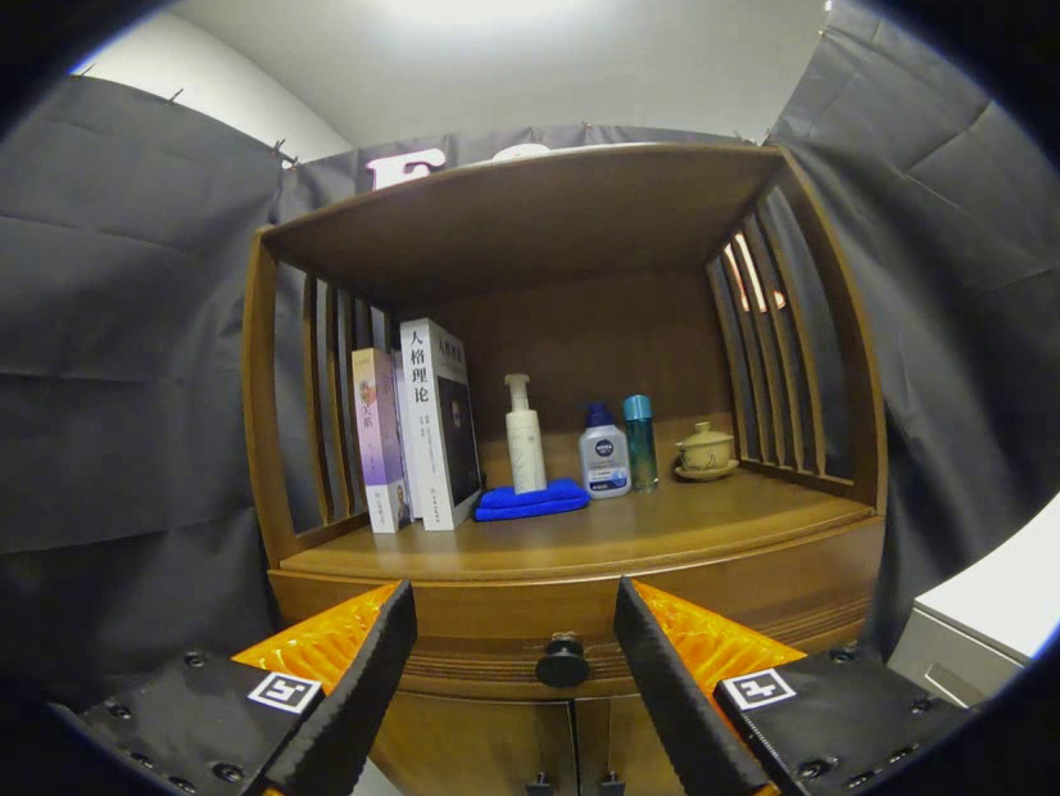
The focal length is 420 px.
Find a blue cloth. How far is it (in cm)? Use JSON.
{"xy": [503, 503], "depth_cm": 47.5}
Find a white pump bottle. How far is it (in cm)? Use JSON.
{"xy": [526, 456], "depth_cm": 53.7}
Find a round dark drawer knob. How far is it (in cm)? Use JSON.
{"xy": [560, 668], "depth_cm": 22.9}
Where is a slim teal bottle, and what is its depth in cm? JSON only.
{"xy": [641, 426], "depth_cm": 52.9}
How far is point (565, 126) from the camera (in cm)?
133.2
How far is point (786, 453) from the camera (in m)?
0.445
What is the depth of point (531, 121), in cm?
162.6
